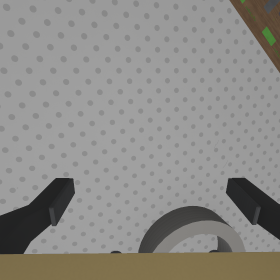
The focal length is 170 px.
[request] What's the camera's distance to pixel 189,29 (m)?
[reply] approximately 0.15 m
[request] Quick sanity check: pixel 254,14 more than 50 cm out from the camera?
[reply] yes
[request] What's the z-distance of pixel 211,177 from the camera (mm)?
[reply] approximately 173 mm
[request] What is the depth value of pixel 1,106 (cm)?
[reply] approximately 13 cm
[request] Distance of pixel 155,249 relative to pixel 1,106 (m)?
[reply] approximately 0.16 m
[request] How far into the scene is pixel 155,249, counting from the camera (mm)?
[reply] approximately 145 mm
